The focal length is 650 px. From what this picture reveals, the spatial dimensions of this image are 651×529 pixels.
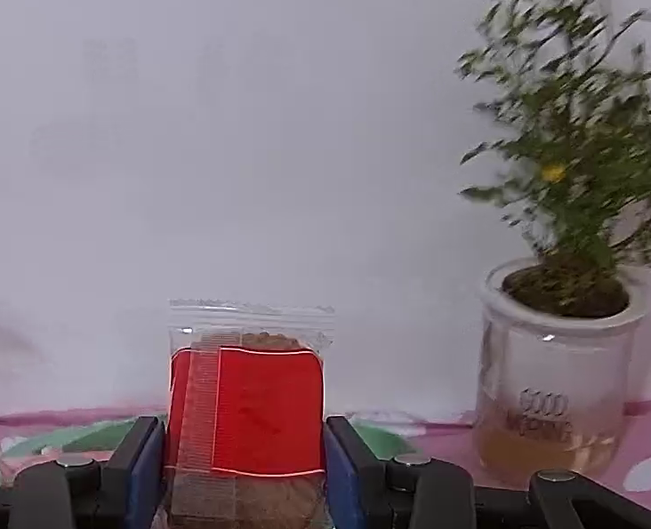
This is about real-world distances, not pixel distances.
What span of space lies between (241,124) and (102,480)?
0.32m

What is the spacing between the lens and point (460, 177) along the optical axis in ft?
1.31

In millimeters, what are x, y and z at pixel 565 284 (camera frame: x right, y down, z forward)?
(135, 11, 359)

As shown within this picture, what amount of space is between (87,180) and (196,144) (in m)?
0.08

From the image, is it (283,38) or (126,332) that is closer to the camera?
(283,38)

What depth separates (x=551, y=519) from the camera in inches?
3.06

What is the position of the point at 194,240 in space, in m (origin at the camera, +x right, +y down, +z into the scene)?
(-0.083, -0.015, 0.419)

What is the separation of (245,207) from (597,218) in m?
0.21

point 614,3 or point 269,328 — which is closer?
point 614,3

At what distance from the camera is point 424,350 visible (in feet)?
1.45

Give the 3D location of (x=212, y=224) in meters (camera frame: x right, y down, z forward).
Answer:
(-0.071, -0.025, 0.415)

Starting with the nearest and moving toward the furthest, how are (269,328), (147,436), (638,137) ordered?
(147,436) → (638,137) → (269,328)

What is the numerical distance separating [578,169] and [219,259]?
0.742 feet

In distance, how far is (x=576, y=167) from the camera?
328 millimetres

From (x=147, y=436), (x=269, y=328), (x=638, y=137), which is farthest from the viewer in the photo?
(x=269, y=328)

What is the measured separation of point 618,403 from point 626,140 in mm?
153

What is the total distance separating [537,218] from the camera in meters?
0.40

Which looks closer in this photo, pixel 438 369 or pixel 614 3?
pixel 614 3

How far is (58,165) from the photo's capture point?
40.3 cm

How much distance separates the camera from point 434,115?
38.7 centimetres

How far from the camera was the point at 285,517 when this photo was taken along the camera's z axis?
12.6 centimetres

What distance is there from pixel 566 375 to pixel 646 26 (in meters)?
0.20

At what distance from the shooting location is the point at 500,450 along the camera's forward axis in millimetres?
384
